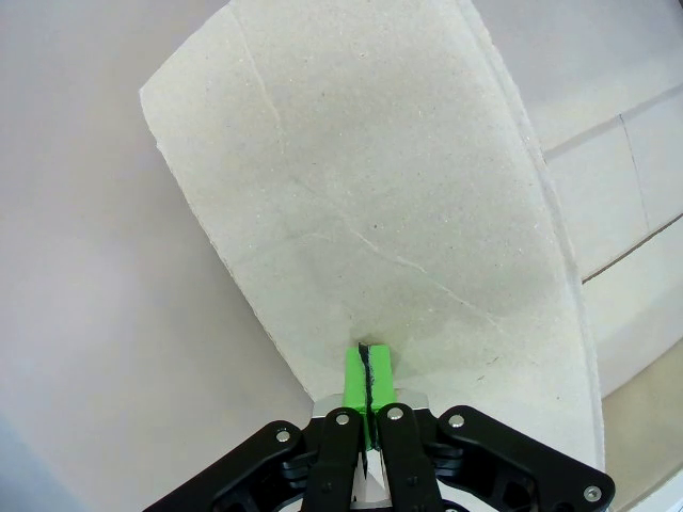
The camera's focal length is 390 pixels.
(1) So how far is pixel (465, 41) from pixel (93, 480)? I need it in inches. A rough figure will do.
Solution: 17 in
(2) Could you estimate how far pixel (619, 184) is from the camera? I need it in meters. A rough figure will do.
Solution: 0.21 m
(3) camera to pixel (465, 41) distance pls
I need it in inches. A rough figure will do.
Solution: 4 in
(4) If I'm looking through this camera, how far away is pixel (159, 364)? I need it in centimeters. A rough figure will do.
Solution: 24 cm
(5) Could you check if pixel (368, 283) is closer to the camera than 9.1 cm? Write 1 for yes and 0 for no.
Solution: 0
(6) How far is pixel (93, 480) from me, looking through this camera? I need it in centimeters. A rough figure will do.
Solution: 28 cm
